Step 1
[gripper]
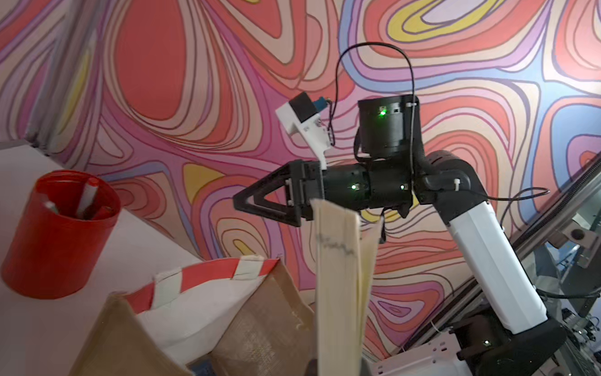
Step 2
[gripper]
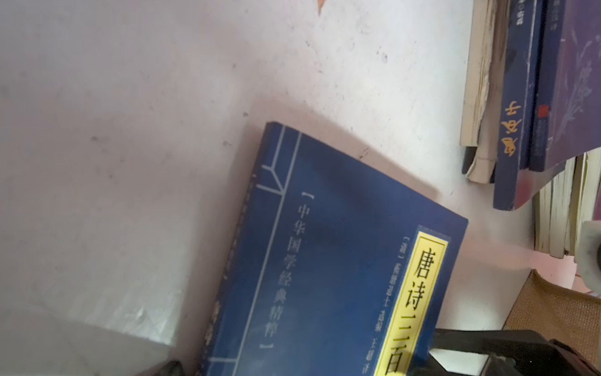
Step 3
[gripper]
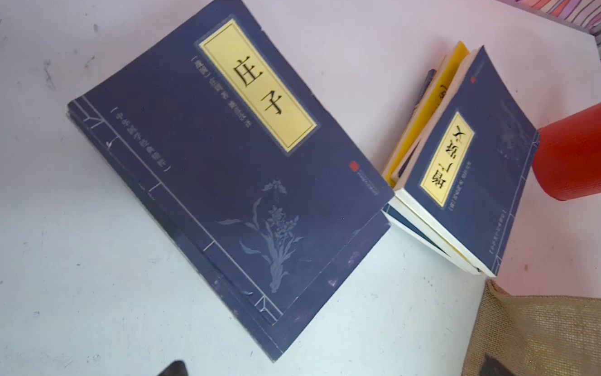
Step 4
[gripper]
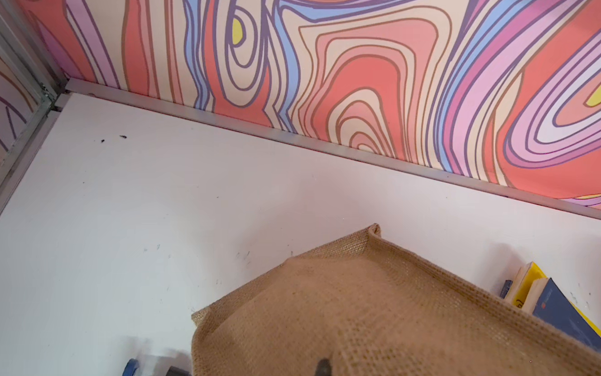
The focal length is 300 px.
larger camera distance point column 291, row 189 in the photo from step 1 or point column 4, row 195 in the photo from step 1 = point column 4, row 195 in the photo from step 1
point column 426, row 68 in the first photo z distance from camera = 23.5 inches
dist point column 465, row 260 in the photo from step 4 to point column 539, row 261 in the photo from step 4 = 5.8 inches
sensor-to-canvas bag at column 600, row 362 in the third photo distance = 8.4 inches
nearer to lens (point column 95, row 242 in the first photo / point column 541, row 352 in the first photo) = point column 541, row 352 in the first photo
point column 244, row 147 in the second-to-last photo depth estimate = 8.9 inches
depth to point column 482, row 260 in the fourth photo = 17.8 inches
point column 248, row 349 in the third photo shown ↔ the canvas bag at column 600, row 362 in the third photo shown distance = 11.2 inches
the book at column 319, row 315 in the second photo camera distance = 4.7 inches
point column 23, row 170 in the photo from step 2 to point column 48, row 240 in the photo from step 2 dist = 0.6 inches
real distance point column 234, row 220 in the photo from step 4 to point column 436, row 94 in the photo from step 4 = 12.9 inches
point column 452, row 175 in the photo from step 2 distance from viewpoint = 7.5 inches
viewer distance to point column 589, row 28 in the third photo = 22.5 inches
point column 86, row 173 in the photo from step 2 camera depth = 3.1 inches
